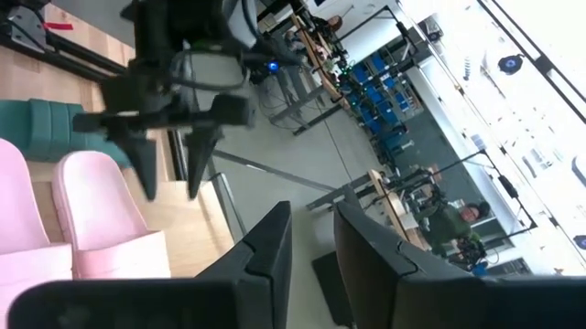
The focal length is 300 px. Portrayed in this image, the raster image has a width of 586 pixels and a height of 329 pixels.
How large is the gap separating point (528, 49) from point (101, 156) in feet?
9.860

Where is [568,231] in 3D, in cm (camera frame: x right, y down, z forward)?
(344.0, 86.0, 366.7)

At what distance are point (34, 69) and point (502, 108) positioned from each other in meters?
5.084

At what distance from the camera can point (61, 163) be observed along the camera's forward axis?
13.47 inches

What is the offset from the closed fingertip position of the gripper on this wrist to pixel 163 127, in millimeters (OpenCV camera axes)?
(-147, -56, 210)

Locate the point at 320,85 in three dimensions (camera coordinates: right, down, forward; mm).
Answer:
(347, -919, 3554)

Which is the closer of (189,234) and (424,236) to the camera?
(189,234)

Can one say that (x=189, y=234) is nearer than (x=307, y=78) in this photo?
Yes

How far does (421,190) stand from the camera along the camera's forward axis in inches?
130.37

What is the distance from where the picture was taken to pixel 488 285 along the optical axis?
36 mm

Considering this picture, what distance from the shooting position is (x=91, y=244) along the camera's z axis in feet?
1.089

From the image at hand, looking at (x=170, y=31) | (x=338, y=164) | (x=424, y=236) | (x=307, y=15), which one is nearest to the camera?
(x=170, y=31)

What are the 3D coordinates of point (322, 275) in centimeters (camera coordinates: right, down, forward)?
(30.6, 108.6, 286.0)

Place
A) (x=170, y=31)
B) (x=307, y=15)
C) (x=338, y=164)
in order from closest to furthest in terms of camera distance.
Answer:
(x=170, y=31) < (x=307, y=15) < (x=338, y=164)

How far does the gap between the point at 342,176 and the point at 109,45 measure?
437.6cm

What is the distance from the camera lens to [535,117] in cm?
394.3

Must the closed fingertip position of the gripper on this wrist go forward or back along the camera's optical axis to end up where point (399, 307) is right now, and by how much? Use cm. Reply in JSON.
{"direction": "back", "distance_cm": 5.1}

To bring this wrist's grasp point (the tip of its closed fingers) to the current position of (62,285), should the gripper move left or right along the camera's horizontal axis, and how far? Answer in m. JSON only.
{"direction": "left", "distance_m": 0.038}

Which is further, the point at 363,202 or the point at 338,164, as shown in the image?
the point at 338,164

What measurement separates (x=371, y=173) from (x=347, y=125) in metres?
2.624

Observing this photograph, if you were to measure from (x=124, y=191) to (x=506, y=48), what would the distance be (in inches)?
208.67

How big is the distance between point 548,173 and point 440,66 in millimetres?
2114

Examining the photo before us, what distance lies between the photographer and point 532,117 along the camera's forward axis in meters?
3.960

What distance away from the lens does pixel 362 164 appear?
5.459 meters

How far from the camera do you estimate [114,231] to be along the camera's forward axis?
36.3cm

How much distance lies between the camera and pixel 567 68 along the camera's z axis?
2.125m

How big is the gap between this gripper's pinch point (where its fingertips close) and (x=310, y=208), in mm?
3393
